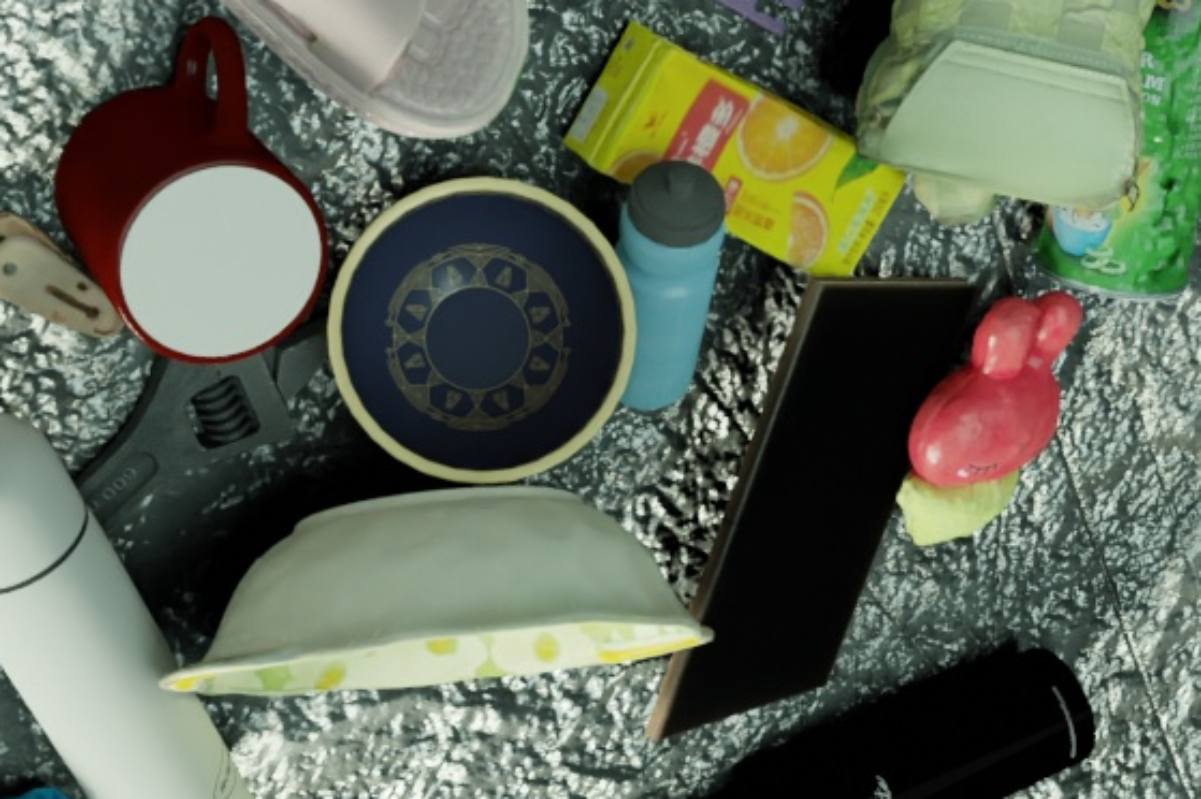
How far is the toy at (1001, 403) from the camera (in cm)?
90.2
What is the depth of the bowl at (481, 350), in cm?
74.8
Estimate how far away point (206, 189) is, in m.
0.631
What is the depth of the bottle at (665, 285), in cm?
76.6
